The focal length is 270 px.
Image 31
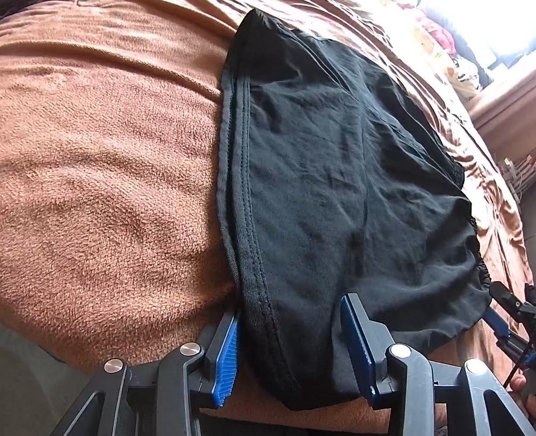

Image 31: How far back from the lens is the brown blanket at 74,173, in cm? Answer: 9.6 cm
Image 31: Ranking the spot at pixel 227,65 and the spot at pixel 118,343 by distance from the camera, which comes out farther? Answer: the spot at pixel 227,65
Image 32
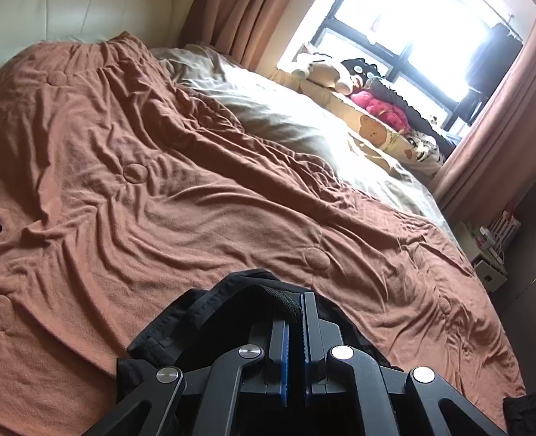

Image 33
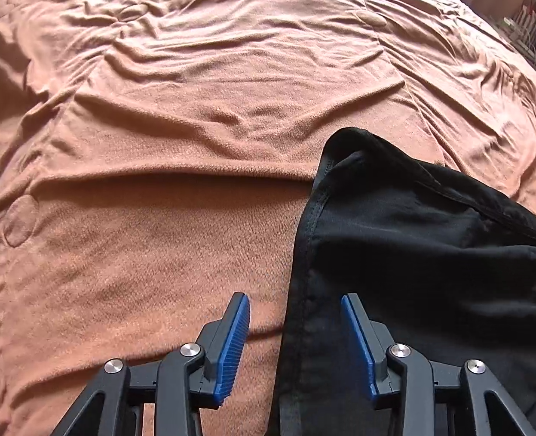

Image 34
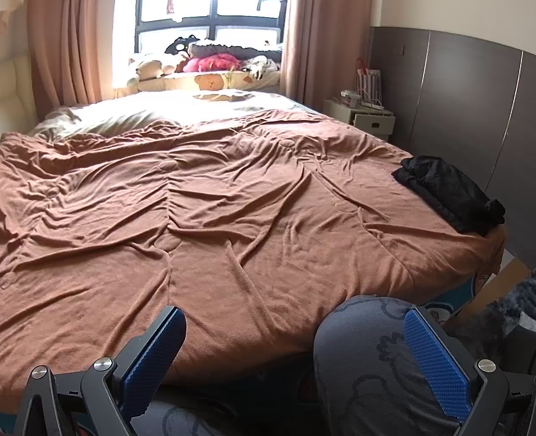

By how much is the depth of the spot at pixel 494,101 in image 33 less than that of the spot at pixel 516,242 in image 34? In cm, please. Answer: 70.4 cm
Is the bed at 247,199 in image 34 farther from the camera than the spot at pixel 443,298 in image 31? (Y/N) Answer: Y
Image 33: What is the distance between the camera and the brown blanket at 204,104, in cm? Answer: 21.3 cm
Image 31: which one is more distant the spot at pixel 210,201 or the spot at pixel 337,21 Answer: the spot at pixel 337,21
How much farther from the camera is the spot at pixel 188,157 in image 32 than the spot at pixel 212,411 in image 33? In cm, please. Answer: 45.0 cm
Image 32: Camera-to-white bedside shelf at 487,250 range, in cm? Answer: 122.0 cm
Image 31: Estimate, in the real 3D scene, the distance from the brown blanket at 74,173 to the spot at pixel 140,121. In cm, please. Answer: 4.9 cm
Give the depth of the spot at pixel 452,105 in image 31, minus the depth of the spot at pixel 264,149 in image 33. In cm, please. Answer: 60.4 cm
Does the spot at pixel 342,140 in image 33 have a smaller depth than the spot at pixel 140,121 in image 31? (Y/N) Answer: N
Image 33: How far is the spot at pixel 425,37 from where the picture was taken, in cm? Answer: 32.5 cm
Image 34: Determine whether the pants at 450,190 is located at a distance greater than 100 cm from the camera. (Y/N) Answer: N
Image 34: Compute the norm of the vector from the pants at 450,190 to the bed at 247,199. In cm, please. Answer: 50.9 cm
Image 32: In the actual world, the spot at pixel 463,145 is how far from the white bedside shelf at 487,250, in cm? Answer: 68.1 cm
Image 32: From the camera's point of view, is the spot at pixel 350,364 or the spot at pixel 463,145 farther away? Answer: the spot at pixel 463,145
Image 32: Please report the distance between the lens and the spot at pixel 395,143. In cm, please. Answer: 142.5 cm
